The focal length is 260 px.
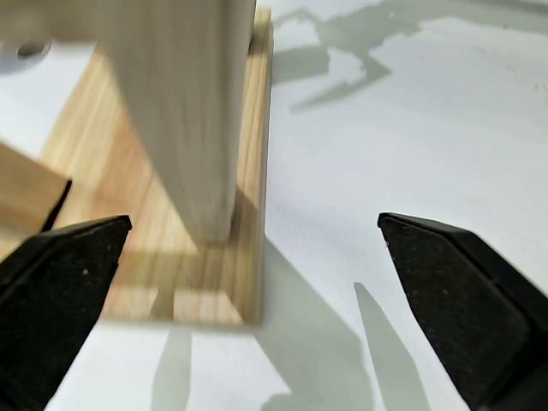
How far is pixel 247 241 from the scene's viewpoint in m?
0.140

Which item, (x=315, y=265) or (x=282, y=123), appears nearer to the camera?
(x=315, y=265)

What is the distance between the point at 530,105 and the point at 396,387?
22.8cm

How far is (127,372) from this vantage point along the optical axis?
12.5cm

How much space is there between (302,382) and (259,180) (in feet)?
0.360

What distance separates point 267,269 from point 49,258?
0.327 feet

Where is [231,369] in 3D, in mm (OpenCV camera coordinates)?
(-19, 73, 124)

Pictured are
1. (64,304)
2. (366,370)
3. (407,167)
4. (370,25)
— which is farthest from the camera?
(370,25)

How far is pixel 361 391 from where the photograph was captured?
11.8cm

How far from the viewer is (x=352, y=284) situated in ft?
0.459

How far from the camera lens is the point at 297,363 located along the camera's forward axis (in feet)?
0.405

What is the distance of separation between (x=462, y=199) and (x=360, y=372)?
0.398ft

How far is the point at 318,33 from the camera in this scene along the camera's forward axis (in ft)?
0.836

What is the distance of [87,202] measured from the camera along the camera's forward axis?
0.156 meters

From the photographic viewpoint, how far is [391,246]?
0.091 meters

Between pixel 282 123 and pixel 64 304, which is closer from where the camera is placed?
pixel 64 304

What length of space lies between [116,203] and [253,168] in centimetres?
8.4

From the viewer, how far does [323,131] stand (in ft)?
0.639

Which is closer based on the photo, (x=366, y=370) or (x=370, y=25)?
(x=366, y=370)

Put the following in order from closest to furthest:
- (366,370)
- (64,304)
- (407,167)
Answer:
1. (64,304)
2. (366,370)
3. (407,167)

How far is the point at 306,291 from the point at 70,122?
20.8 centimetres

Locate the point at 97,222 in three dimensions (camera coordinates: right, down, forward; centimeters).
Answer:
(-5.7, 0.2, 8.5)

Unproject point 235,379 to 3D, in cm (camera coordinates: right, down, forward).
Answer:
(-1.7, 7.7, 12.2)
